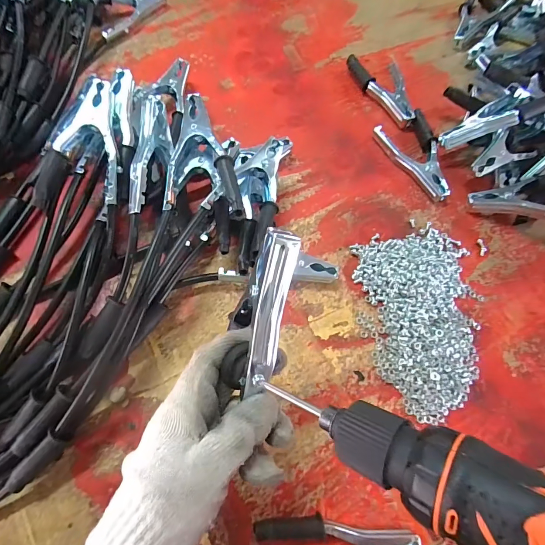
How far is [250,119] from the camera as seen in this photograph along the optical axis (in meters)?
0.511

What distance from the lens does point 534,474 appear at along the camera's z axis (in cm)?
12.4

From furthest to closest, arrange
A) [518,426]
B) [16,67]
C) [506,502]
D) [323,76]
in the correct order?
[323,76]
[16,67]
[518,426]
[506,502]

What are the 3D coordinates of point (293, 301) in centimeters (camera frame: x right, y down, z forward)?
(2.4, 3.5, 40.2)

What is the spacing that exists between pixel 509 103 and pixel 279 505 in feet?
1.933

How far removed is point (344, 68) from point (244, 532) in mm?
645

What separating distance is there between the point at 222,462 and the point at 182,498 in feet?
0.087

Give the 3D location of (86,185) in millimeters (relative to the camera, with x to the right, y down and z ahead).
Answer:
(-225, -106, 414)

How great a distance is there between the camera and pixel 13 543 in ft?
0.995

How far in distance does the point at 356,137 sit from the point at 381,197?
0.110 m

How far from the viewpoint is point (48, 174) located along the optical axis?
0.357m

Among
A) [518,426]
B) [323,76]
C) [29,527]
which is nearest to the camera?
[29,527]

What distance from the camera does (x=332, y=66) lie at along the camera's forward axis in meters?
0.564

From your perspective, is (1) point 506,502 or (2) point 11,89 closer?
(1) point 506,502

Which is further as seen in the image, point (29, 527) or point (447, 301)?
point (447, 301)

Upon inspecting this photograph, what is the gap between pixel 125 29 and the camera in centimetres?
55.2

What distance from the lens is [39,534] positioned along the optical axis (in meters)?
0.308

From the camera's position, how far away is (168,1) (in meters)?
0.591

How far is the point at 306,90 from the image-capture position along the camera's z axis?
0.533 m

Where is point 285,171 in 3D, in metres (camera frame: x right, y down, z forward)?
(0.018, -0.141, 0.477)

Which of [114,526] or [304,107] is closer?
[114,526]

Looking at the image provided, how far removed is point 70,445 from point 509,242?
0.569 meters

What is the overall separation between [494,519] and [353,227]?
36.1cm
